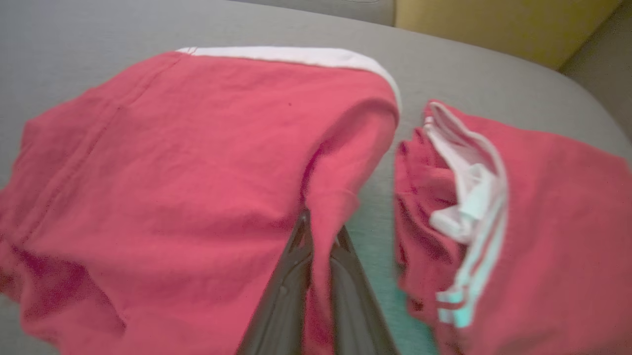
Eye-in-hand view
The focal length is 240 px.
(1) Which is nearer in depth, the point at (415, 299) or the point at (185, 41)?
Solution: The point at (415, 299).
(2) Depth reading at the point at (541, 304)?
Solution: Approx. 127 mm.
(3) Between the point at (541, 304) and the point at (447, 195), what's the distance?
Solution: Approx. 77 mm.
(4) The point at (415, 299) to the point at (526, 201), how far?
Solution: Approx. 98 mm.
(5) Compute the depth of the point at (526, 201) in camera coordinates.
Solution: Approx. 154 mm.
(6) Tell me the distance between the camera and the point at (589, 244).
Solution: Approx. 152 mm.
